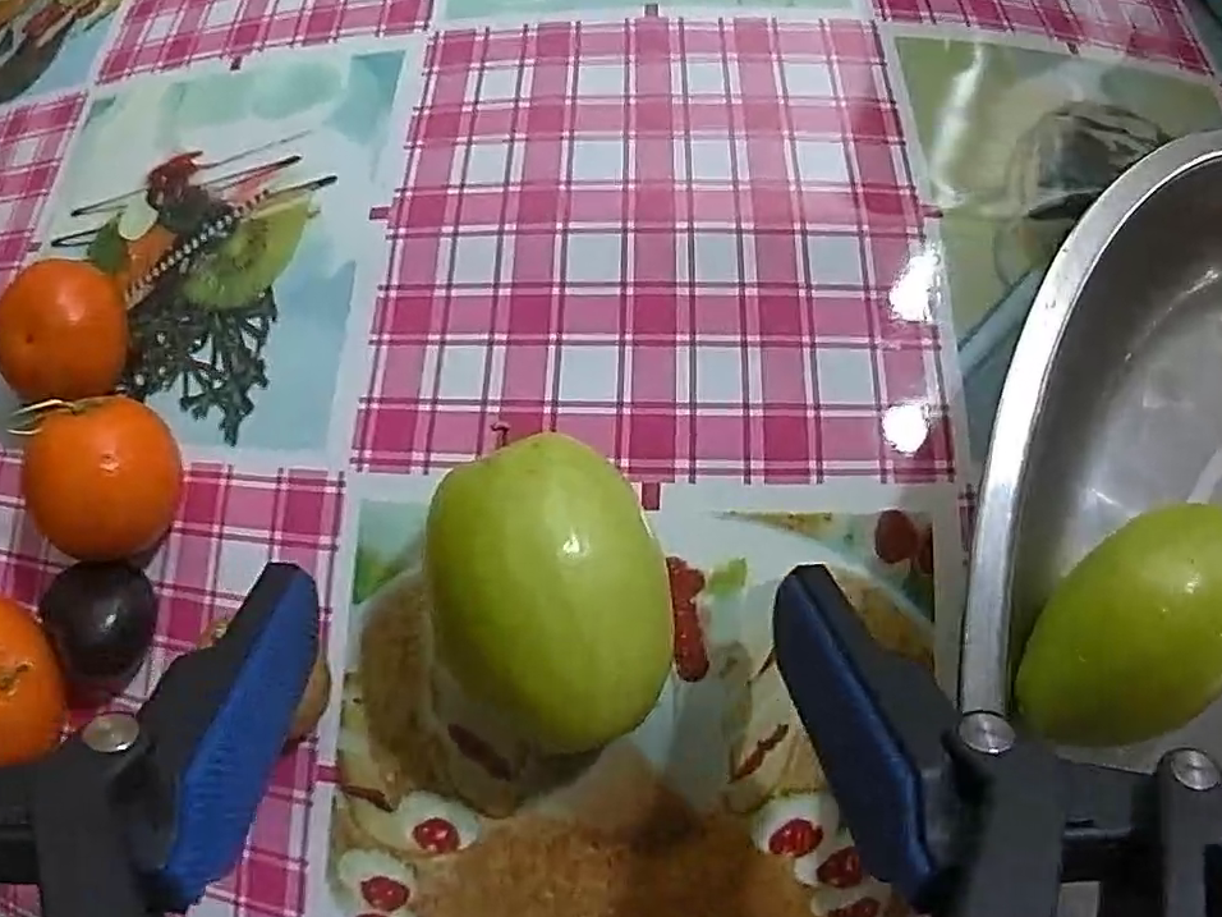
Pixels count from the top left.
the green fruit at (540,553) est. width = 4 centimetres.
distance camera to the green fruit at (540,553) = 11 centimetres.
